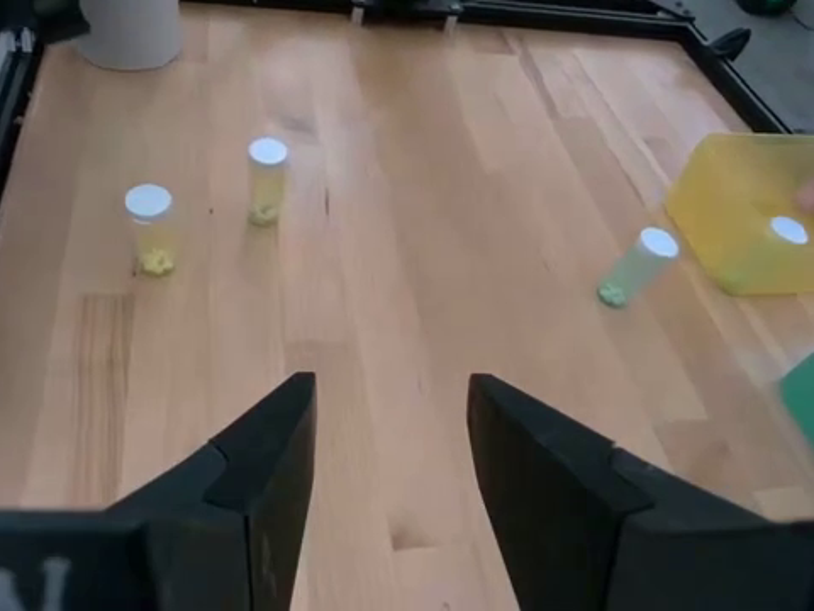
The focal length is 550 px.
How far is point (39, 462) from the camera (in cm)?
29.3
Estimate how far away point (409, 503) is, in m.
0.31
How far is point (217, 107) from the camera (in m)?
0.48
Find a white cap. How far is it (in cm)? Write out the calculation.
Position in the image: (148, 201)
Edge pixels: (130, 211), (169, 191)
Apparent size = √((169 − 130)² + (211 − 191)²) = 44 px
Real size ≈ 2.6 cm
Distance from the camera = focal length × real size / apparent size = 550 × 2.6 / 44 = 32.5 cm
